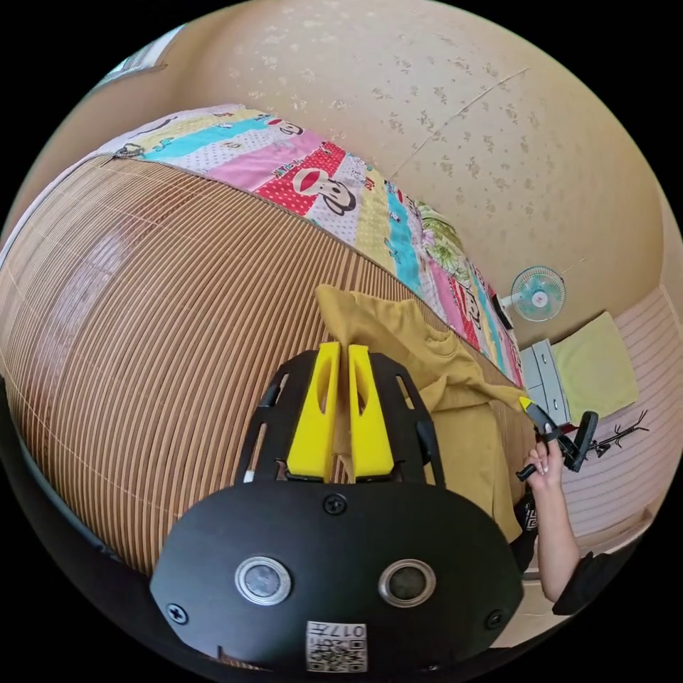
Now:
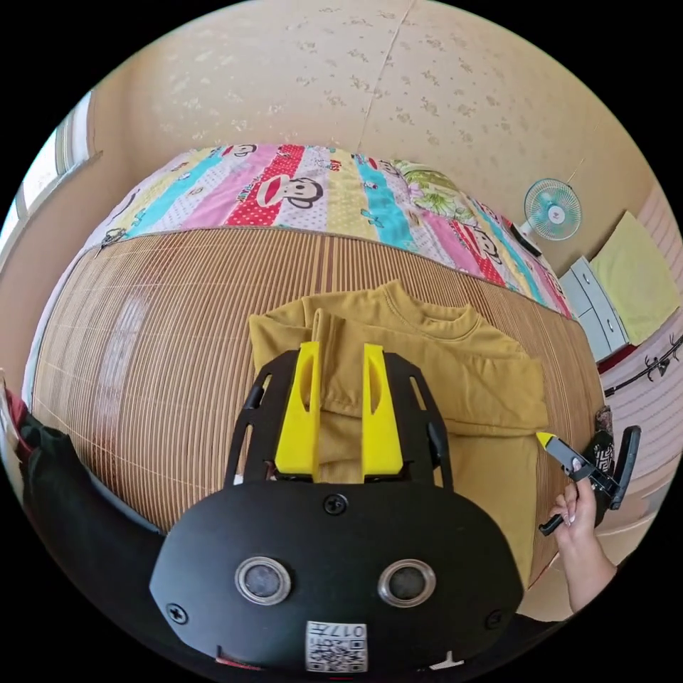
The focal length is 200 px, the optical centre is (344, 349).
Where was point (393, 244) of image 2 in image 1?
[406, 283]
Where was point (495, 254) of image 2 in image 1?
[477, 318]
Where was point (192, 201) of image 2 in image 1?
[225, 153]
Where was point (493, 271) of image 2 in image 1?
[473, 334]
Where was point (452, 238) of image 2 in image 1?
[448, 293]
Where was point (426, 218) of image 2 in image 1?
[431, 267]
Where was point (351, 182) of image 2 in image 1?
[380, 206]
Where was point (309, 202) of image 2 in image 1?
[342, 209]
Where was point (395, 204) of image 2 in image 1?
[411, 244]
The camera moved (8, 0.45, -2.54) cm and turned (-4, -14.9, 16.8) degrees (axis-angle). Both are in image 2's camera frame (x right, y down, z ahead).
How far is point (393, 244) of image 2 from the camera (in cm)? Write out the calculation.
Match in image 1: (406, 283)
Lens distortion: too large to triangulate
Depth ≈ 38.7 cm
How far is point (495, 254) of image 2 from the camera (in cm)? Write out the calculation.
Match in image 1: (477, 318)
Lens distortion: too large to triangulate
Depth ≈ 54.4 cm
